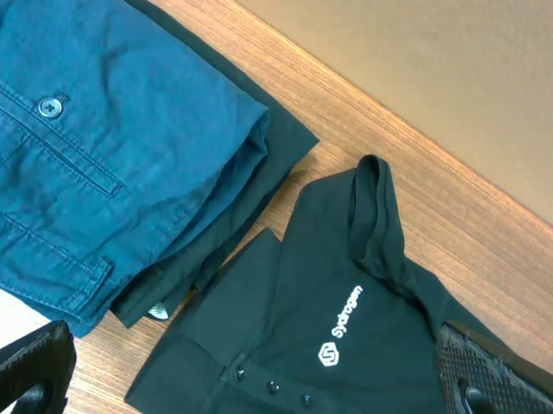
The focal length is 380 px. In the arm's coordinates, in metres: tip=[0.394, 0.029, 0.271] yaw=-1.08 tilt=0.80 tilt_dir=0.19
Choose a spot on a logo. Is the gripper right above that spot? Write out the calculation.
Logo: at (330, 352)
Going straight down, the gripper lands at: (168, 326)
Error right in the picture ≈ 0.167 m
Error up in the picture ≈ -0.026 m
Picture right, in the arm's axes = (cos(yaw), sin(yaw)) = (cos(-1.08), sin(-1.08)) = (0.471, -0.882)
Picture up, in the arm's axes = (-sin(yaw), cos(yaw)) = (0.882, 0.471)
Move = error right × picture right + error up × picture up = 0.167 × (0.471, -0.882) + (-0.026) × (0.882, 0.471) = (0.056, -0.160) m
New position = tip + move = (0.394, 0.029) + (0.056, -0.160) = (0.450, -0.131) m
Length of the move = √(0.056² + (-0.160)²) = 0.170 m
Lined up (within 0.02 m)? 0.170 ≥ 0.02, so no
